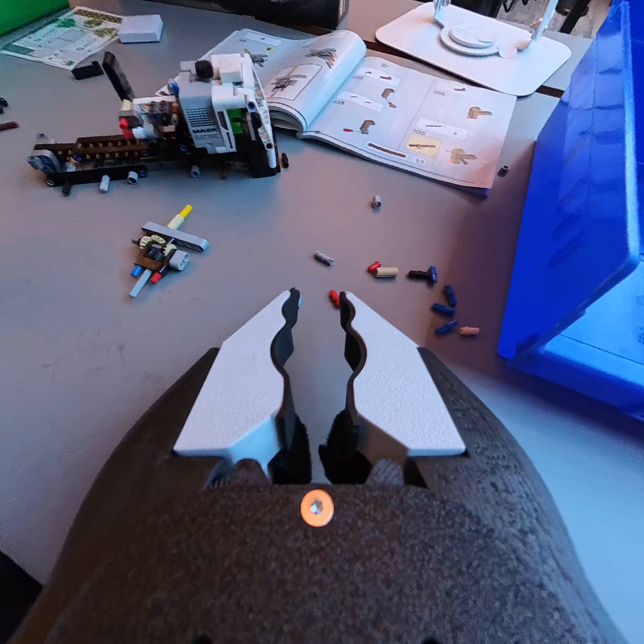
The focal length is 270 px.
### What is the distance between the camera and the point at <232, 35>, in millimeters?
371mm

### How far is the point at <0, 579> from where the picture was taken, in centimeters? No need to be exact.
13cm

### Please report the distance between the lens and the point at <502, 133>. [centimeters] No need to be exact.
29cm

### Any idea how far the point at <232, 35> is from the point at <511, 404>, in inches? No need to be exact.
22in

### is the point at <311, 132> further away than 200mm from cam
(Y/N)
Y

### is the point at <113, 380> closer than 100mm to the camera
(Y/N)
N

